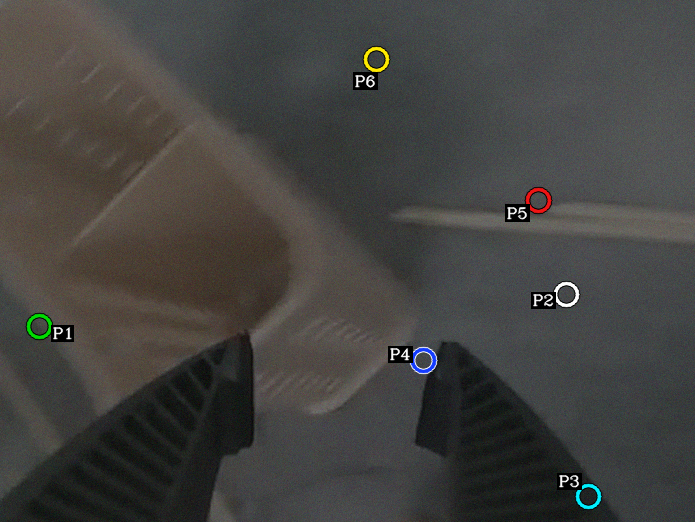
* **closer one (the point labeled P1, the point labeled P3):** The point labeled P3.
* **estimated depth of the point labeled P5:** 33.2cm.
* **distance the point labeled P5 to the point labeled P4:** 8.9cm.
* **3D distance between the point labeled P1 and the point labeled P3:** 38.5cm.
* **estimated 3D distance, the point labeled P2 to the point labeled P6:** 14.8cm.
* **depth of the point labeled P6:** 36.9cm.
